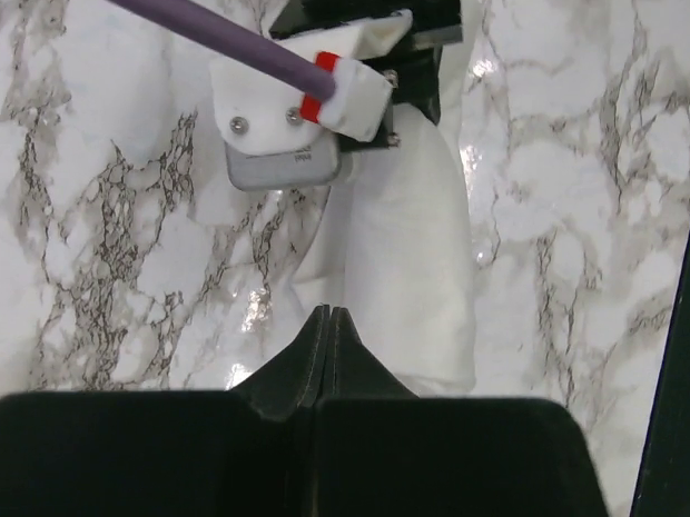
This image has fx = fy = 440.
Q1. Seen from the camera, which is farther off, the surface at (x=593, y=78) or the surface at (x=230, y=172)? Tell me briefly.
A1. I think the surface at (x=593, y=78).

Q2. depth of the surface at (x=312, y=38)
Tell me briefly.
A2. Approximately 12.8 cm.

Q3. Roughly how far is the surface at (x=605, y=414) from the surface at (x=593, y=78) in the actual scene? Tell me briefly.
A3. roughly 25.3 cm

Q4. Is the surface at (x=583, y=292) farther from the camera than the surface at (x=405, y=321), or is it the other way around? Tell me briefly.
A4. The surface at (x=583, y=292) lies farther out.

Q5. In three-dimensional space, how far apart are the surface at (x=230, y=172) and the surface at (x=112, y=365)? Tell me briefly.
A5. The distance is about 20.1 cm.

